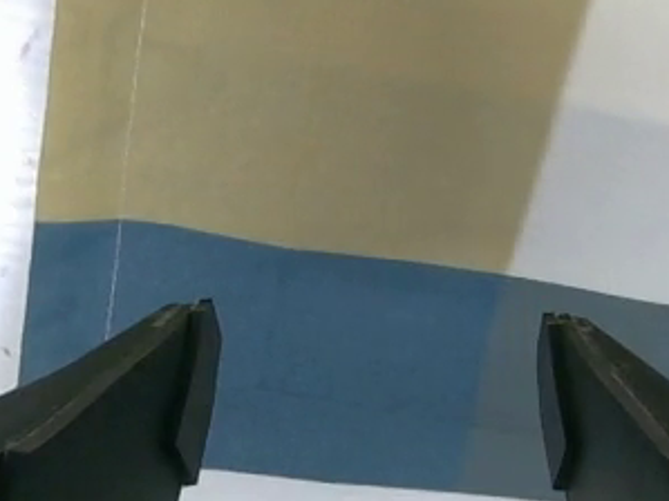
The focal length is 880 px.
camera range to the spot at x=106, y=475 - 10.9 centimeters.
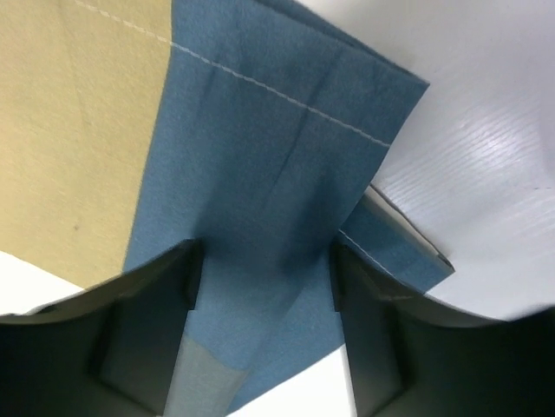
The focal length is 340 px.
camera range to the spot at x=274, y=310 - 16.3 centimeters.
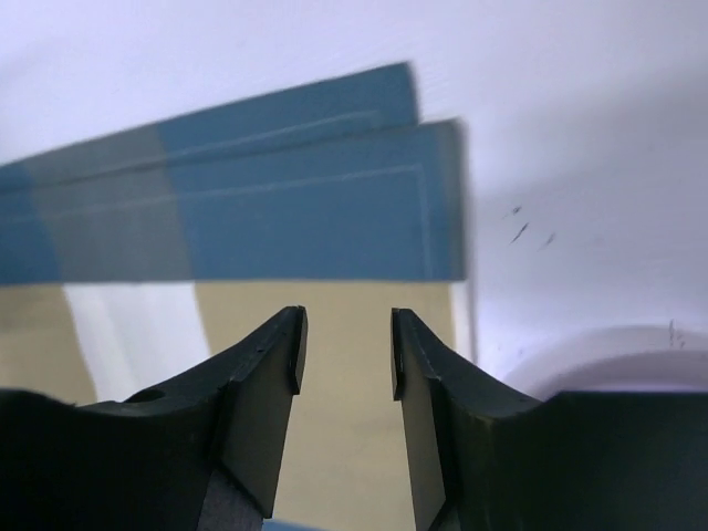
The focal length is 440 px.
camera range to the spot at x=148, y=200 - 29.4 centimeters.
